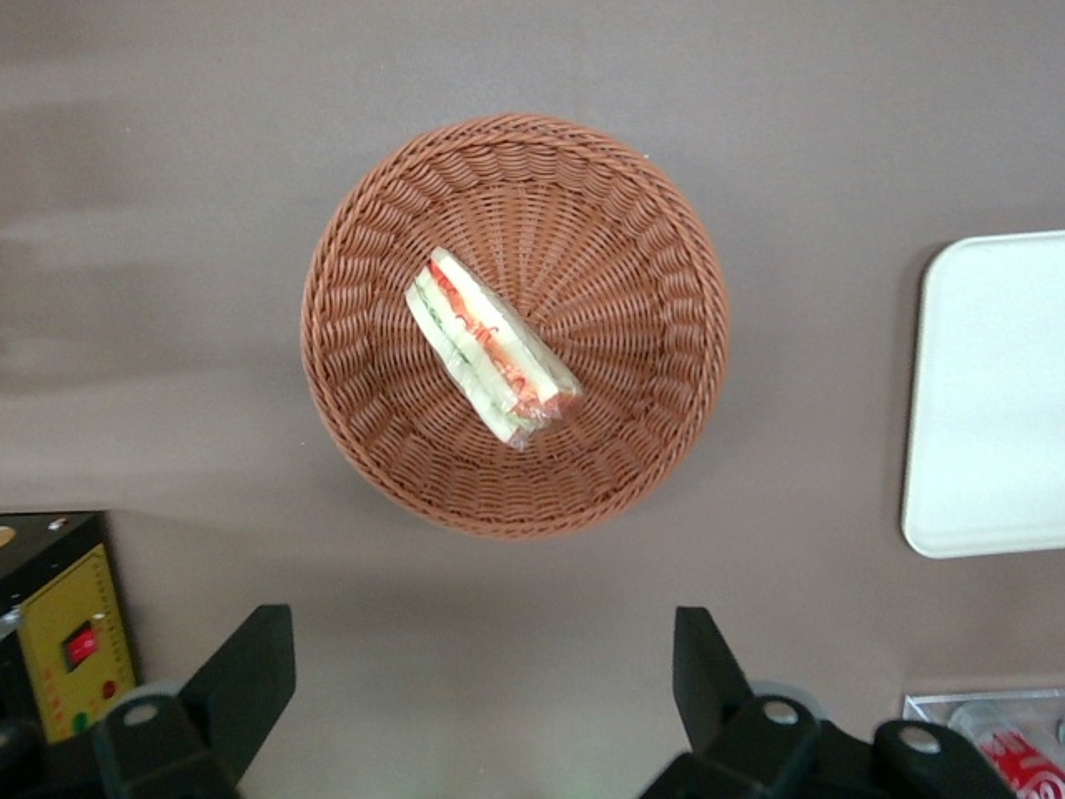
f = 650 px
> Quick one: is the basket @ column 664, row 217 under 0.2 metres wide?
no
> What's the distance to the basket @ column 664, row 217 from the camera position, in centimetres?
42.4 centimetres
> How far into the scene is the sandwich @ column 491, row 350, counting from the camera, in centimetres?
39.8 centimetres
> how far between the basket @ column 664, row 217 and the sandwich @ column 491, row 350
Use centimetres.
14.6 centimetres
